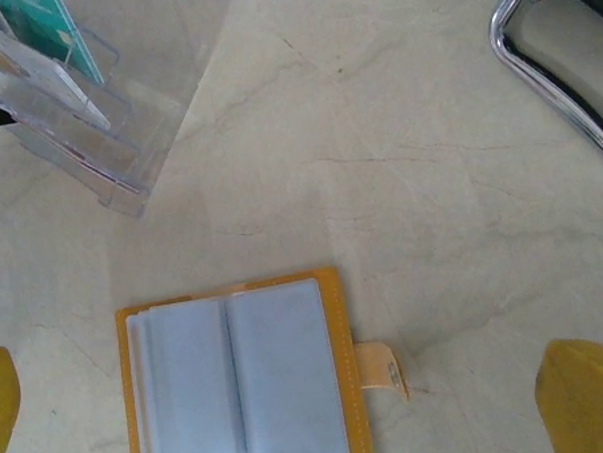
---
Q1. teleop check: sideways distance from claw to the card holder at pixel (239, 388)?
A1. 1.8 cm left

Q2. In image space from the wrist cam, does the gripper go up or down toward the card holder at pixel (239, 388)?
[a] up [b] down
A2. b

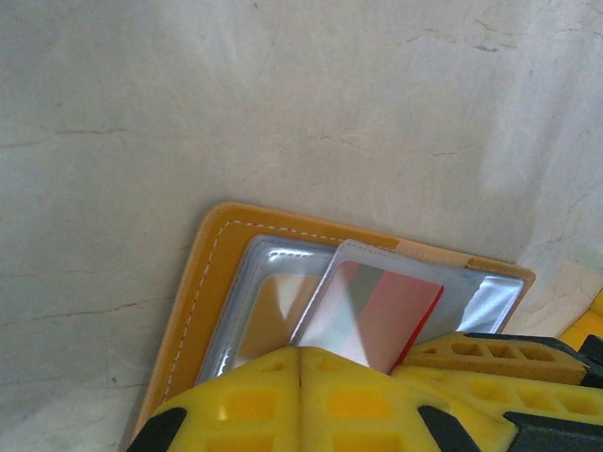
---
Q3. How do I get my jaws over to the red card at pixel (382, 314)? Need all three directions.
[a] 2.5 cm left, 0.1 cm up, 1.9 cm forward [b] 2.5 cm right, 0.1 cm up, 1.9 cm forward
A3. b

